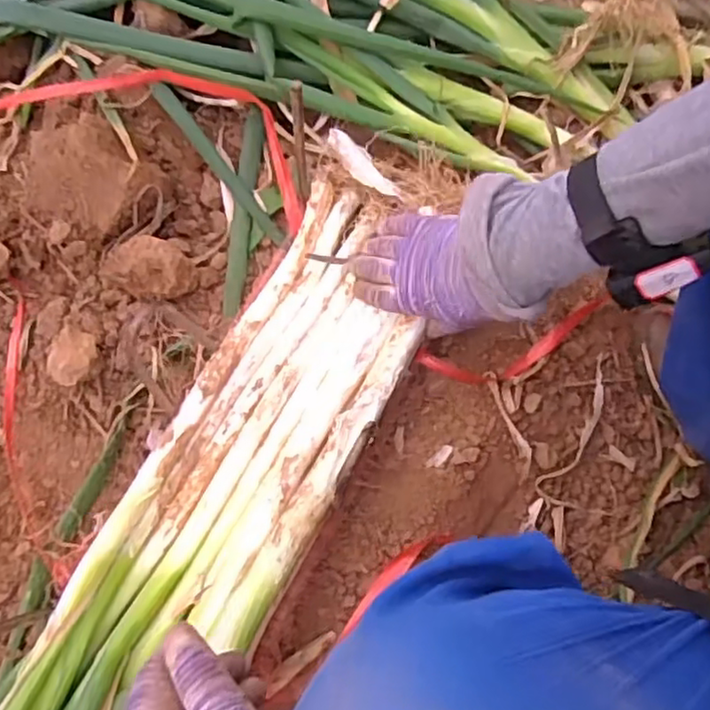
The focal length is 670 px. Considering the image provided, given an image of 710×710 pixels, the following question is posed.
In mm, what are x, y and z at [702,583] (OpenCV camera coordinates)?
(343, 225, 652)

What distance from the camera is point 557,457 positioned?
0.653m

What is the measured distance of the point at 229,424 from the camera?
1.982 feet

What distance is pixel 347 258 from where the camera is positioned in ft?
2.027

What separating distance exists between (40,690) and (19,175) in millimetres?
456

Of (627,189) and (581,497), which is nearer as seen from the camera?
(627,189)

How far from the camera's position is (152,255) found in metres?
0.614

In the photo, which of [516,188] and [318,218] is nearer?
[516,188]

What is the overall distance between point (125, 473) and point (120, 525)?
3.21 inches

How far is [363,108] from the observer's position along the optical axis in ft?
2.159

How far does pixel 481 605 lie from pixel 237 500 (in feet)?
1.140

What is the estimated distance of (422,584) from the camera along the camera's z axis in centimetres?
29.5

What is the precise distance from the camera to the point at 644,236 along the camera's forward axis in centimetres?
39.4

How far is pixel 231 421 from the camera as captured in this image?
60.5 cm

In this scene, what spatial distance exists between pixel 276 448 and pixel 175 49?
0.429m

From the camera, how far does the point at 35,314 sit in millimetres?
654

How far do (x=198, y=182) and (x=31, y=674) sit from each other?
479 mm

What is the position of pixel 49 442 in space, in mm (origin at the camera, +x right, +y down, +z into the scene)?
(-287, 82, 640)

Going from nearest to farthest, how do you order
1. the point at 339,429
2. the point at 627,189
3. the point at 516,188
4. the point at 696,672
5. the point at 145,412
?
the point at 696,672, the point at 627,189, the point at 516,188, the point at 339,429, the point at 145,412

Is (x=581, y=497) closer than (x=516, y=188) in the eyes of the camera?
No

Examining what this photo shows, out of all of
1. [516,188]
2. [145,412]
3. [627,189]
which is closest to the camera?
[627,189]

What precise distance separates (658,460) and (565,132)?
35.6 centimetres

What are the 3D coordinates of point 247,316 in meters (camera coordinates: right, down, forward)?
(-0.100, -0.036, 0.629)
